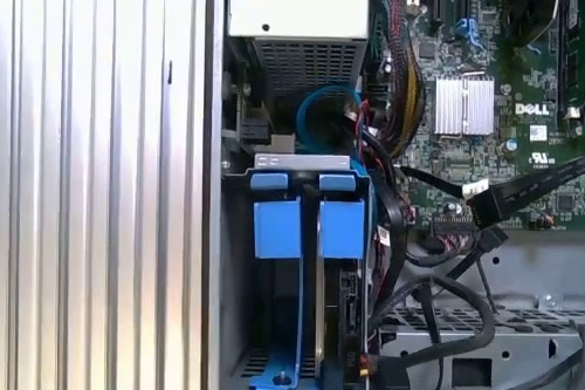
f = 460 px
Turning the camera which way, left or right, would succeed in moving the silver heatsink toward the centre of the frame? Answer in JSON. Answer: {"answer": "right"}
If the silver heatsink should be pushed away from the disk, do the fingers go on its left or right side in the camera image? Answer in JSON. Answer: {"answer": "left"}
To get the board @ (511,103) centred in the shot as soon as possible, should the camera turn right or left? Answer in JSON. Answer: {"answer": "right"}
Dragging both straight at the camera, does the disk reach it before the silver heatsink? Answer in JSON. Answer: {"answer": "yes"}
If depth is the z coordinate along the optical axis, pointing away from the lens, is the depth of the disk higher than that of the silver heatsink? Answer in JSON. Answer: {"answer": "no"}
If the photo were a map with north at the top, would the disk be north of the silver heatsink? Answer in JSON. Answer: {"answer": "no"}
